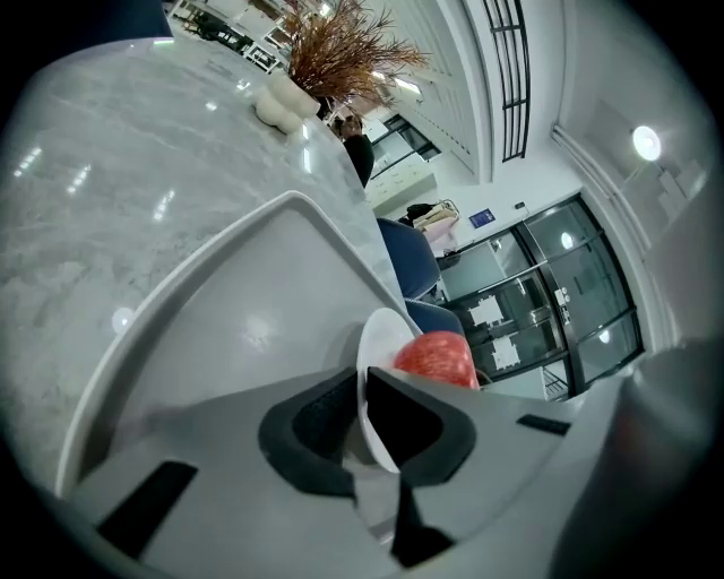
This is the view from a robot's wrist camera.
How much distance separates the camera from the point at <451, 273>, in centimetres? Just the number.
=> 319.9
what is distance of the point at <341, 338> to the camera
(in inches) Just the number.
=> 5.9
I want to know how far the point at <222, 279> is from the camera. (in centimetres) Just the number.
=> 8.3
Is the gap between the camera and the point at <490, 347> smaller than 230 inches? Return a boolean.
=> True
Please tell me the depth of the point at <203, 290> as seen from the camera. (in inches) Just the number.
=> 2.8
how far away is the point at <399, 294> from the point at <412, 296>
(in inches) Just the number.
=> 10.9
